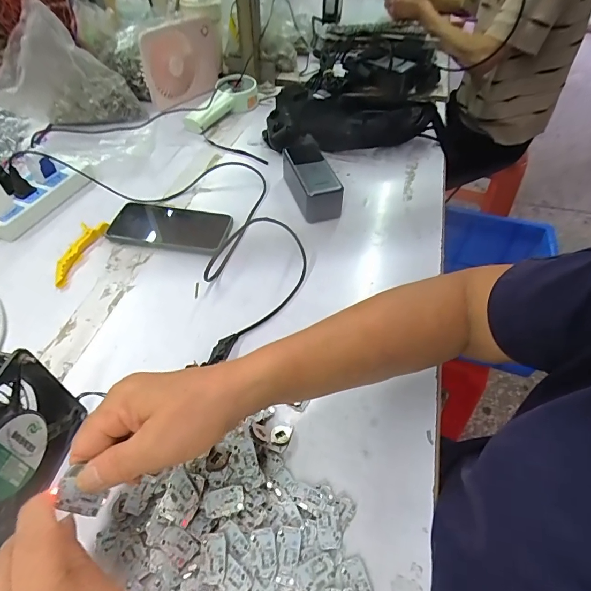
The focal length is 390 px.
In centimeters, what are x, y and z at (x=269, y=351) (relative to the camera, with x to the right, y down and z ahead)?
(-1.9, 4.0, 27.7)

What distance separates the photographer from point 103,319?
44.1 cm

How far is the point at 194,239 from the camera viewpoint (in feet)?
1.750

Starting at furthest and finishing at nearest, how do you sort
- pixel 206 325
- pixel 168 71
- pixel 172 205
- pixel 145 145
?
pixel 168 71 > pixel 145 145 > pixel 172 205 > pixel 206 325

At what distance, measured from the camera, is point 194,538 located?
285 millimetres

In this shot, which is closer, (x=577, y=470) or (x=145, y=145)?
(x=577, y=470)

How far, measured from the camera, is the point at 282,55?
847 millimetres

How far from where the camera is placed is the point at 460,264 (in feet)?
3.106

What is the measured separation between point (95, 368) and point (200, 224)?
0.233 m

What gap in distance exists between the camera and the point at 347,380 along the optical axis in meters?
0.308

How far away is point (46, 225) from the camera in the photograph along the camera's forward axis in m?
0.533

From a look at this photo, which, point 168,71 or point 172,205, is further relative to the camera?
point 168,71

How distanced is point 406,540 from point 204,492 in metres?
0.162

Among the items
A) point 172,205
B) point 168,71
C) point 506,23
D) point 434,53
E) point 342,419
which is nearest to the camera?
point 342,419

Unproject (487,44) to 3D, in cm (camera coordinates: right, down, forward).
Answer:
(53.5, -69.7, 107.8)

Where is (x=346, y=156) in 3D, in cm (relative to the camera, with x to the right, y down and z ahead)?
(8.8, -24.0, 66.6)

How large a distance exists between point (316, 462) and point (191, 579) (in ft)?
0.414

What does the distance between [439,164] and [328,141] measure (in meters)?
0.196

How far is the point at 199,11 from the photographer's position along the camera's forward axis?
730 mm

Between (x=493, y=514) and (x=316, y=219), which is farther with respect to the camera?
(x=316, y=219)

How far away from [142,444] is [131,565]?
0.444 ft

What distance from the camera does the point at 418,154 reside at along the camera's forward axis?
68.4 centimetres

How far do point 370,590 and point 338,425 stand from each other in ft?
0.403
